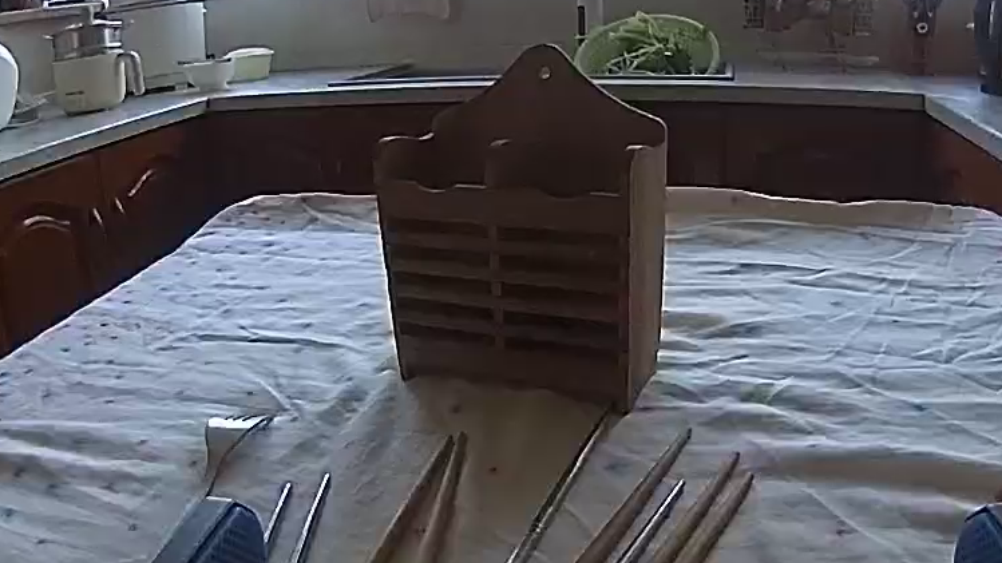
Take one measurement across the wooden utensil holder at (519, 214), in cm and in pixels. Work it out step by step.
Real span ≈ 19.1 cm
Edges: (512, 383), (526, 49)
Span in the image = √((526 - 512)² + (383 - 49)²) = 334 px
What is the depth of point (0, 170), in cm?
102.2
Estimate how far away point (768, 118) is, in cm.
143.3
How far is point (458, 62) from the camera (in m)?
2.020
